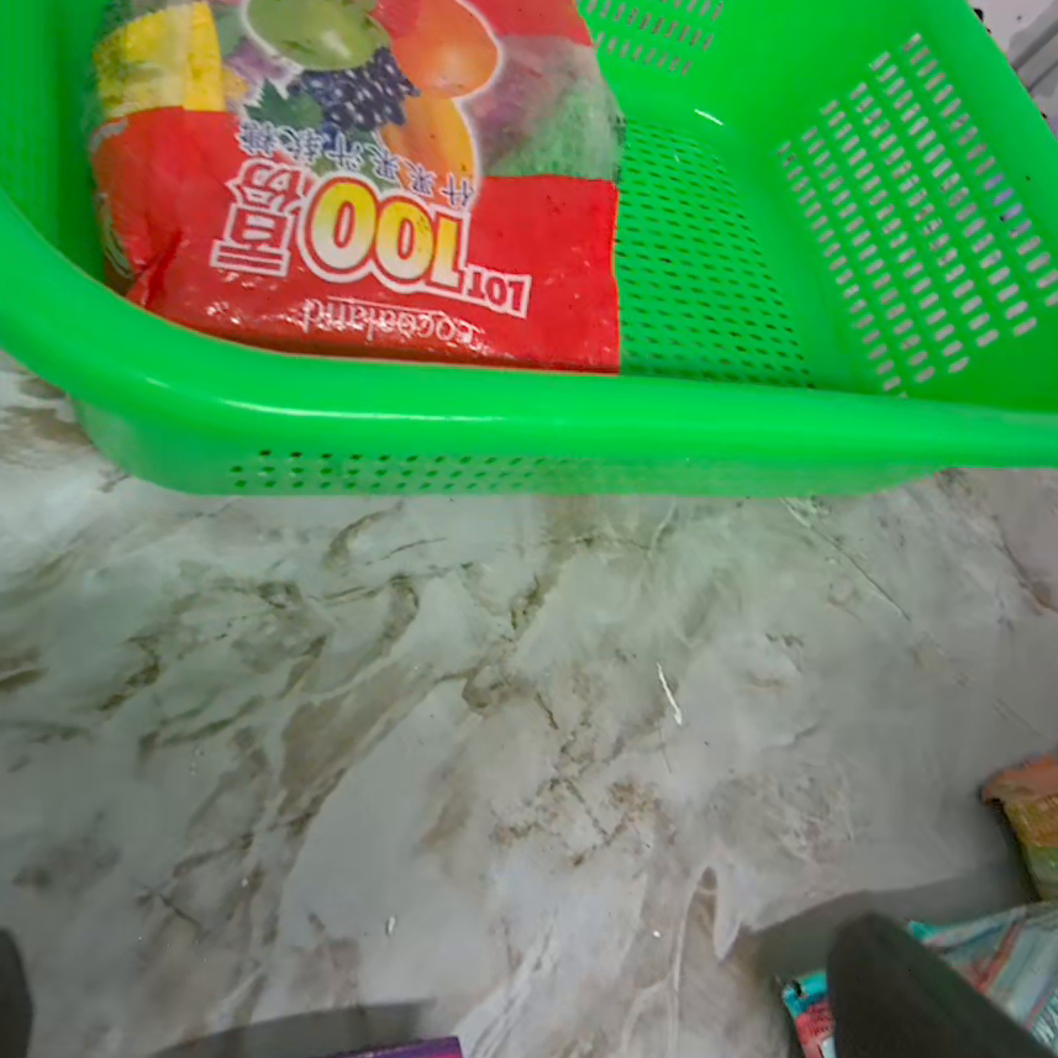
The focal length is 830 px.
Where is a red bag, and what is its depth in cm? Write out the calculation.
Pixel: (361, 120)
Edges: (99, 106), (620, 141)
Apparent size = √((620 - 99)² + (141 - 106)²) = 522 px
Real size ≈ 14.1 cm
Distance from the camera = focal length · real size / apparent size = 830 · 14.1 / 522 = 22.4 cm
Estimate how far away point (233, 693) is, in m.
0.203
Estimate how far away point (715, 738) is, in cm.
25.3
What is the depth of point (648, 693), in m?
0.251
